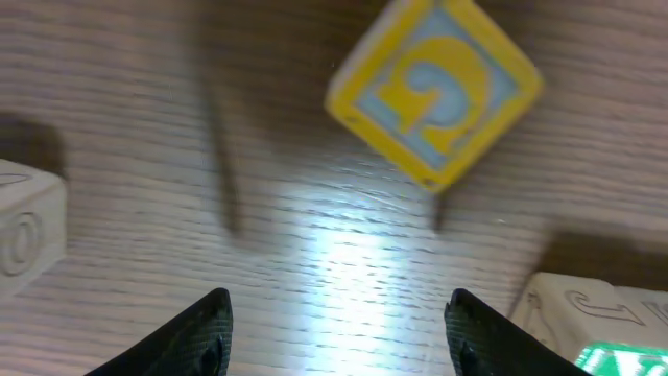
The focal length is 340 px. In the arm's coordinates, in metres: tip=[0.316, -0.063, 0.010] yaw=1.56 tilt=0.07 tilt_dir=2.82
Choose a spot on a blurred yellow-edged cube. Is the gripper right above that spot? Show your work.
Blurred yellow-edged cube: pixel (433, 89)
Spot straight below the gripper: (332, 263)
Gap right in the picture ~ 0.017 m
Gap up in the picture ~ 0.060 m
Picture right, in the arm's axes = (cos(yaw), sin(yaw)) = (cos(1.56), sin(1.56)) = (0.011, 1.000)
Picture up, in the arm's axes = (-sin(yaw), cos(yaw)) = (-1.000, 0.011)
Move = gap right * picture right + gap up * picture up = 0.017 * (0.011, 1.000) + 0.060 * (-1.000, 0.011) = (-0.060, 0.018) m
Target = tip + move = (0.316, -0.063) + (-0.060, 0.018) = (0.256, -0.045) m
Distance to move = sqrt((-0.060)**2 + 0.018**2) = 0.063 m
Lined up (within 0.02 m)? 0.063 >= 0.02, so no
